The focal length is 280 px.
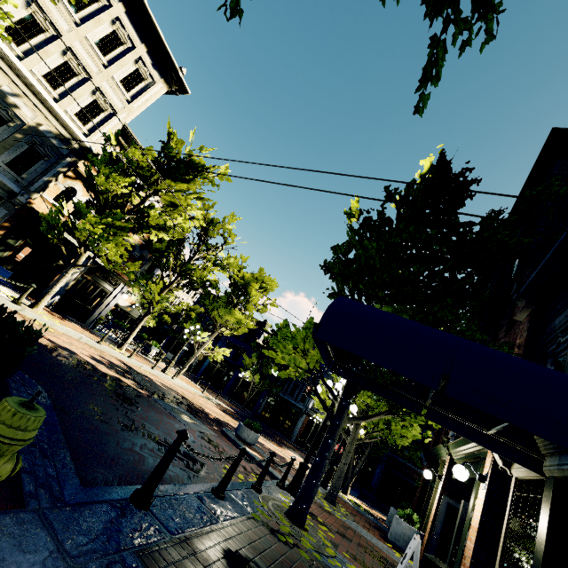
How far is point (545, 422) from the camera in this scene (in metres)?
3.40

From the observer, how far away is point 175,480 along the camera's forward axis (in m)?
4.88

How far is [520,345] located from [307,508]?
6.44 m

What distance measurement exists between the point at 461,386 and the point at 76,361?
982 centimetres

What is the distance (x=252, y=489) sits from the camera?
6445mm

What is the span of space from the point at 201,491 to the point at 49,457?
2.46 m

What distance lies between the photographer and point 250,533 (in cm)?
439

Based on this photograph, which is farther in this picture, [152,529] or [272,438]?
[272,438]

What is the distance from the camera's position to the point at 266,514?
560cm

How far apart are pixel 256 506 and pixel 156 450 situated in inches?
89.5

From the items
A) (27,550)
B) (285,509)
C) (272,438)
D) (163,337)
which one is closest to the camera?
(27,550)

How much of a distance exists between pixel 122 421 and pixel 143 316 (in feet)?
38.2

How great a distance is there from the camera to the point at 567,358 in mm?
5215

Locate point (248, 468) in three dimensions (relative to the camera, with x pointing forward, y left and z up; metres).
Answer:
(8.76, 1.11, -5.68)

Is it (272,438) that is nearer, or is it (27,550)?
(27,550)

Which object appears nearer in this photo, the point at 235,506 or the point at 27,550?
the point at 27,550

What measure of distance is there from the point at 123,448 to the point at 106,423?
0.87 metres

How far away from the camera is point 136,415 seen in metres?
6.98

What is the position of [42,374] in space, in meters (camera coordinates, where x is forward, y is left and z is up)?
(5.81, 4.95, -1.86)

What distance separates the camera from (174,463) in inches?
219

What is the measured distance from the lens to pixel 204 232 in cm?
1747

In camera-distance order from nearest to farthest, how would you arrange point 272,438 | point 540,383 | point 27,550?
point 27,550 < point 540,383 < point 272,438

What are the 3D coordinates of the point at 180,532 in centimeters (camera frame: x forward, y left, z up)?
(328, 119, -288)
